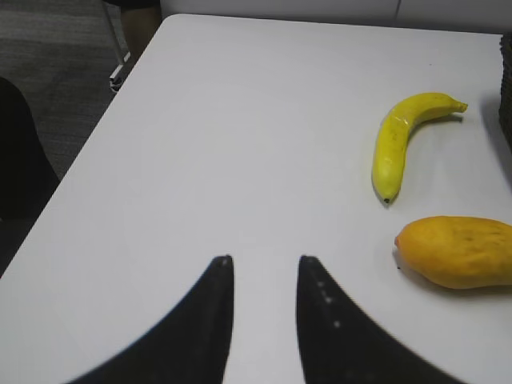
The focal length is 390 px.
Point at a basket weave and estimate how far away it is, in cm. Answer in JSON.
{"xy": [506, 107], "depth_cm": 41.7}
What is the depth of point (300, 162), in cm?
42.3
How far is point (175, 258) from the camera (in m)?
0.362
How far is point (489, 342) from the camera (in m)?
0.301
